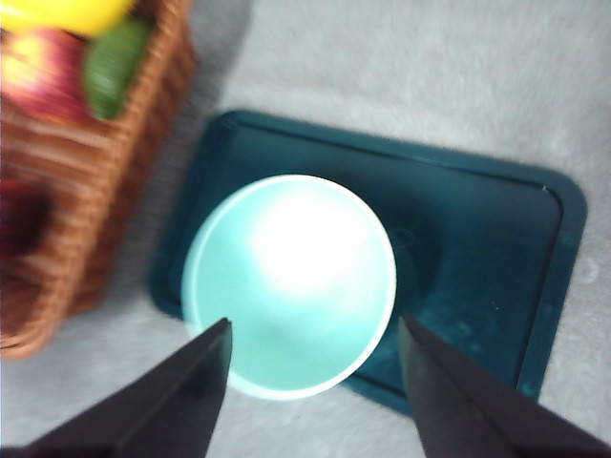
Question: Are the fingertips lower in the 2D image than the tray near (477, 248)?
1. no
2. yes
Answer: 2

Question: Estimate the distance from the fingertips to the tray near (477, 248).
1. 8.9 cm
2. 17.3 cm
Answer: 2

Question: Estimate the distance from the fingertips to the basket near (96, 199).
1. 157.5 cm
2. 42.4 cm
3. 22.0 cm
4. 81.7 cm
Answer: 3

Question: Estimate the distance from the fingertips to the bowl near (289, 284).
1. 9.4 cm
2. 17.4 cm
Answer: 2

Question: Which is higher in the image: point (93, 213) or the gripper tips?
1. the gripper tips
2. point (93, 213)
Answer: 2

